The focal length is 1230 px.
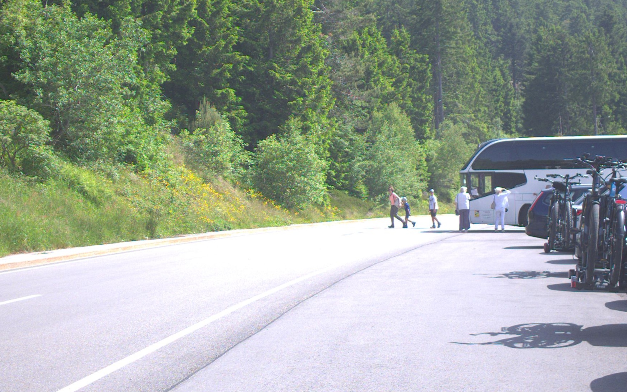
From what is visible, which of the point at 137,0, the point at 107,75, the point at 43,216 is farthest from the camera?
the point at 137,0

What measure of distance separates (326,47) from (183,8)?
1298 centimetres

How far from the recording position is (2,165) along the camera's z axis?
37.5 meters

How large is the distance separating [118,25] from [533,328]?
3347 cm

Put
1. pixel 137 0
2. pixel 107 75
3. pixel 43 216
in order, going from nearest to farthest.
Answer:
pixel 43 216 → pixel 107 75 → pixel 137 0

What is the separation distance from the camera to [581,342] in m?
11.2

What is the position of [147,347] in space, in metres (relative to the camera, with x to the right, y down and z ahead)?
(-1.55, 1.40, 11.48)

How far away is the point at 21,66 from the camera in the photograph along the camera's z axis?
44614mm

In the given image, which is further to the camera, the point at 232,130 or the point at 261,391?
the point at 232,130

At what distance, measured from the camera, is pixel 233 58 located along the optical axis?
71.1 m

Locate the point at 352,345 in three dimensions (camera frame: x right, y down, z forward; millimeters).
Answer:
(353, 1354, 11243)

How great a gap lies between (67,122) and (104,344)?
34.3 meters

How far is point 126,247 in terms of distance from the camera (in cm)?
3248

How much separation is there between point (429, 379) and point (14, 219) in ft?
82.6

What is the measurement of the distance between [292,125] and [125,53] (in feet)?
90.3

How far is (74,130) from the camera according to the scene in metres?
44.7

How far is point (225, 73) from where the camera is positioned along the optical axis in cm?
6925

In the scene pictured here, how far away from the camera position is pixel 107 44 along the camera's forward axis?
4462 centimetres

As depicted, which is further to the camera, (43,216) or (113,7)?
(113,7)

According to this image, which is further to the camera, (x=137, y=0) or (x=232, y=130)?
(x=232, y=130)

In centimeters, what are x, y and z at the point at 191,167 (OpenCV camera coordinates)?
(-537, -123, 5413)

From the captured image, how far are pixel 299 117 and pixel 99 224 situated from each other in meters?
35.1

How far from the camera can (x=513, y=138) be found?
45.1 m
